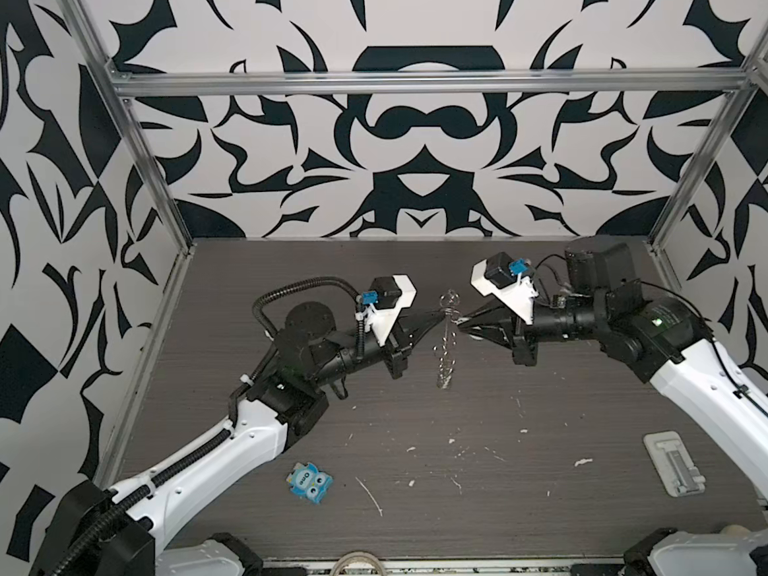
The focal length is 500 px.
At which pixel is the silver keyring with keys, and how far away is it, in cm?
(472, 390), 97.3 cm
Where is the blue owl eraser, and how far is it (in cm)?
(307, 480), 85.0 cm
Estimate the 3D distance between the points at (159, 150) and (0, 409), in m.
0.581
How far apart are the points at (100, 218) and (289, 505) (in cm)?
64.1
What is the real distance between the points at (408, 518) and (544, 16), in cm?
89.2
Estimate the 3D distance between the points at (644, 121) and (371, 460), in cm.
87.1
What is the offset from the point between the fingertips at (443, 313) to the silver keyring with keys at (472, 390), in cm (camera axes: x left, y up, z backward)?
-8.1, -16.3, -27.6
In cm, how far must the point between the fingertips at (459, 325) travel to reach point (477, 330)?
2.5
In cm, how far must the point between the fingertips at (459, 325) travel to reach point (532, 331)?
10.7
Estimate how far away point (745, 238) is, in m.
0.973
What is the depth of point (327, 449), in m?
0.905
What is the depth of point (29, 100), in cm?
76.0
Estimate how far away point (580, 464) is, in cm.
88.5
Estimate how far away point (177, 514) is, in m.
0.463
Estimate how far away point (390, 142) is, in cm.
106.8
